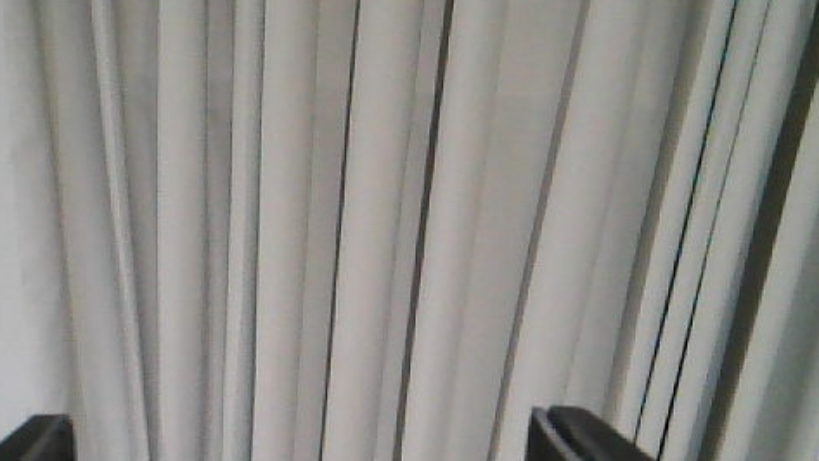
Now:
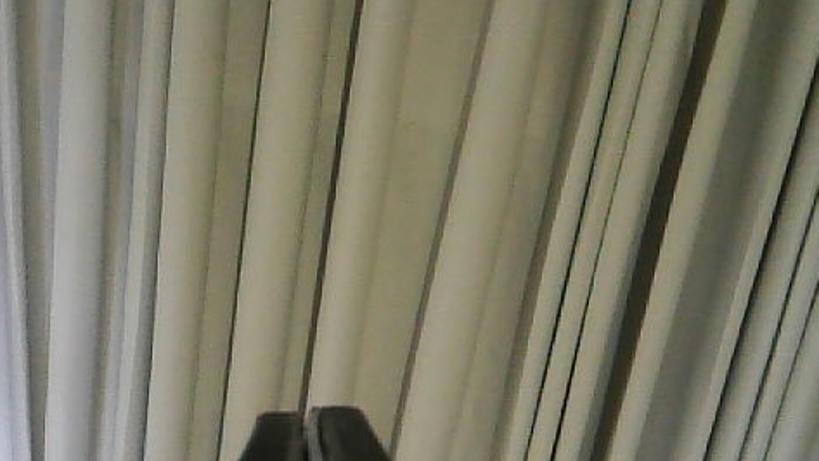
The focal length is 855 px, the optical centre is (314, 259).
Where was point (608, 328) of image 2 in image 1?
[723, 303]
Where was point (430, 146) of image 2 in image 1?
[529, 122]
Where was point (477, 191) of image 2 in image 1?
[580, 167]
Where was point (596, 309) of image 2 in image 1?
[710, 284]
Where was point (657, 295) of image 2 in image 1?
[777, 268]
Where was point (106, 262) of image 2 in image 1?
[208, 249]
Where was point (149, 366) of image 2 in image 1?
[254, 348]
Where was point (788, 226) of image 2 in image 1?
out of view
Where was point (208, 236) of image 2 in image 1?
[306, 221]
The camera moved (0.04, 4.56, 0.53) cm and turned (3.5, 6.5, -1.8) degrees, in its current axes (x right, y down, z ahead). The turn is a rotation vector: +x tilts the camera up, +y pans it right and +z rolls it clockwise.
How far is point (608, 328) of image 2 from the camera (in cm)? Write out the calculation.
Same point in image 1: (723, 303)
Lens distortion: small
Corrected for the turn = (723, 303) rotated by (-3.5, -6.5, 1.8) degrees = (609, 363)
Disparity in y = 363 - 328 = 35 px
Pixels from centre = 363 - 259 = 104 px
Depth = (focal length · move down - pixels from centre · move ahead) / disparity = (855 · 4.56 - 104 · 0.53) / 35 = (3898.8 - 55.12) / 35 = 3843.68 / 35 = 109.8 cm
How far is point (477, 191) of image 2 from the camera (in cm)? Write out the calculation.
Same point in image 1: (580, 167)
Lens distortion: small
Corrected for the turn = (580, 167) rotated by (-3.5, -6.5, 1.8) degrees = (478, 228)
Disparity in y = 228 - 191 = 37 px
Pixels from centre = 228 - 259 = -31 px
Depth = (focal length · move down - pixels from centre · move ahead) / disparity = (855 · 4.56 - (-31) · 0.53) / 37 = (3898.8 - (-16.43)) / 37 = 3915.23 / 37 = 105.8 cm
